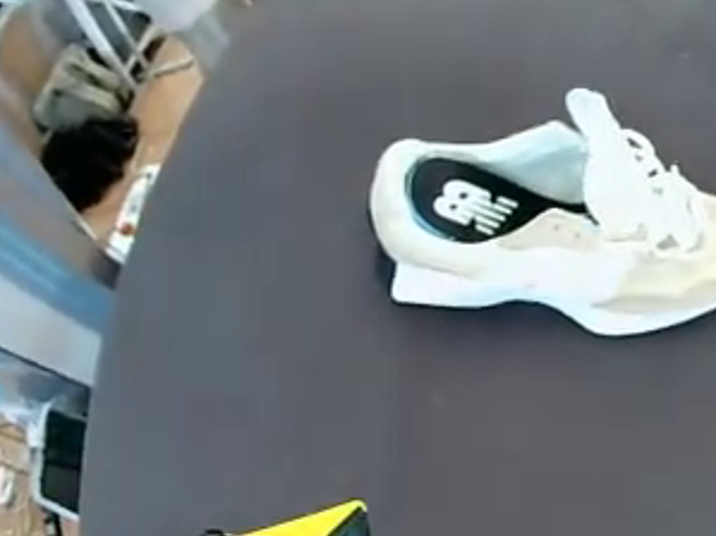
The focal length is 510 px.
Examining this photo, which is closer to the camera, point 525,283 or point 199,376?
point 525,283

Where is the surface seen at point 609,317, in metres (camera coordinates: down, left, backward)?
(0.033, -0.172, -0.314)

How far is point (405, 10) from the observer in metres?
0.549

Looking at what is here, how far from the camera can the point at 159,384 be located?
0.424m

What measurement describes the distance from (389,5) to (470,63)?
15.8 cm

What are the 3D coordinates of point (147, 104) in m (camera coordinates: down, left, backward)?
(-0.664, 0.922, -1.891)

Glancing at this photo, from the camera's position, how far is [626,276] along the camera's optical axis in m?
0.289

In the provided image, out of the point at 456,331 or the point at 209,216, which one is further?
the point at 209,216

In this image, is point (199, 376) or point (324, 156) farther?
point (324, 156)

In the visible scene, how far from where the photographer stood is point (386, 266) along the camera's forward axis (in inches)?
15.93

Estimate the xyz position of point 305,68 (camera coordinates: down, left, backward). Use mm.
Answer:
(-222, 74, -543)

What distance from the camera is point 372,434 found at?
0.352 meters

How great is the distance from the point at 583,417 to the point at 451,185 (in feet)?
0.604

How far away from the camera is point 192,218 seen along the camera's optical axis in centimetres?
48.9

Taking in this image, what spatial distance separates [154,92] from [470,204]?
1988 mm

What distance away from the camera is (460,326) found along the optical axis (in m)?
0.366

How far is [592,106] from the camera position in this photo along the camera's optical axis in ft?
0.778

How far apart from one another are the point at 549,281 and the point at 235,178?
1.075ft

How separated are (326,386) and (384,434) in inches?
2.29

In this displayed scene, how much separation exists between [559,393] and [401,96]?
0.320 m

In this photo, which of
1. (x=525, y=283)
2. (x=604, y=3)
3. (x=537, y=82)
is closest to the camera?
(x=525, y=283)

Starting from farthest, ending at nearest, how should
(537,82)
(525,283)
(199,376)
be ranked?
(537,82) → (199,376) → (525,283)

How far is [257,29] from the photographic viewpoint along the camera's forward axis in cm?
60.7
